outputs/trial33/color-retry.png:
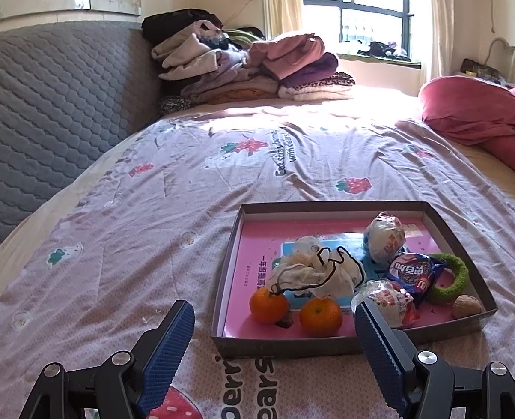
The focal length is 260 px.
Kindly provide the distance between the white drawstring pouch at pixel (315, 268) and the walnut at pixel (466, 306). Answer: 16.8 cm.
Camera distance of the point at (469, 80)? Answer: 60.3 cm.
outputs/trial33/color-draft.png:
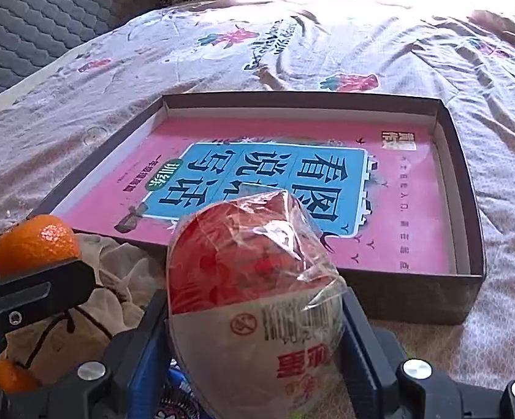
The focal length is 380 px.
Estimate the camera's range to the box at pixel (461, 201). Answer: 22.6 cm.
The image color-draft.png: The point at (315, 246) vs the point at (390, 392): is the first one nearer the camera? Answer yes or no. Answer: No.
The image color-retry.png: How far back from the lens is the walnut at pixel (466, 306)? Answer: 19.2 cm.
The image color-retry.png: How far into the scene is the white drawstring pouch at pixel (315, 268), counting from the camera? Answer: 23.9 cm.
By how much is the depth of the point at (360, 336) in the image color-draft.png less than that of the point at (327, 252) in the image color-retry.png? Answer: 16.3 cm.
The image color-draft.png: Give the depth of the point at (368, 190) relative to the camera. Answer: 27.0 cm.
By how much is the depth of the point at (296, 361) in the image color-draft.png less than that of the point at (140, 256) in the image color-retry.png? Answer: 26.3 cm.
